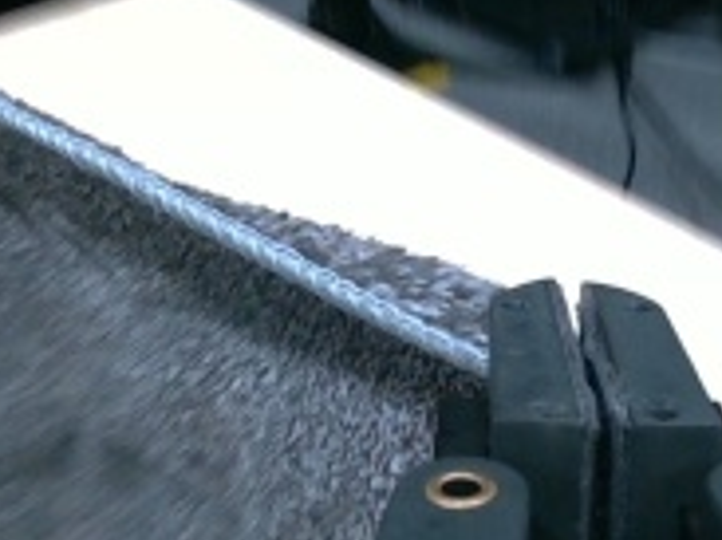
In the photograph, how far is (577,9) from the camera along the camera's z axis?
1.725 meters

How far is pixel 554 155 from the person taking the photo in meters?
1.682

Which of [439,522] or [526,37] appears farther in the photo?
[526,37]

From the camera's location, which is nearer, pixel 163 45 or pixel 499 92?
pixel 163 45

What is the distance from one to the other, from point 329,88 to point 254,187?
0.399 ft

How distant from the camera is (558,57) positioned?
1830 millimetres

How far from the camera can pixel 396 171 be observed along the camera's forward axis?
0.531 m

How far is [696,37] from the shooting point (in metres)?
2.068

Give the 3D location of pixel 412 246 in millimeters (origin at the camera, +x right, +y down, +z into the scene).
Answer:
(30, -13, 479)

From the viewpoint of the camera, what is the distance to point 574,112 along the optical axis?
5.916ft

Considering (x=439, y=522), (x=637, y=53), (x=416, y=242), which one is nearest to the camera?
(x=439, y=522)

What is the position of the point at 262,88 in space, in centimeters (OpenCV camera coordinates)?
(-6.3, -12.1, 59.3)

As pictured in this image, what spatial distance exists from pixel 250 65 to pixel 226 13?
0.254 ft

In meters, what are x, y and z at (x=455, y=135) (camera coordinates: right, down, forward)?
(0.063, -0.088, 0.562)

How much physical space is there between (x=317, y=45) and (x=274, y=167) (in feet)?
0.514

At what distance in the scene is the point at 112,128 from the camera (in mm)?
550

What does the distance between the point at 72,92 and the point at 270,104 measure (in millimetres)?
121

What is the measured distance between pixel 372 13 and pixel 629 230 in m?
1.441

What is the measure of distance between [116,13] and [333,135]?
21.6 centimetres

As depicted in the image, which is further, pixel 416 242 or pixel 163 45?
pixel 163 45

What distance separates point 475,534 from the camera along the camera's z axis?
64mm

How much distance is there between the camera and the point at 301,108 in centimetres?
57.9

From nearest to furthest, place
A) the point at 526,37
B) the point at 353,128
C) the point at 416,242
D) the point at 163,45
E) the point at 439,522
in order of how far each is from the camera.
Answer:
1. the point at 439,522
2. the point at 416,242
3. the point at 353,128
4. the point at 163,45
5. the point at 526,37
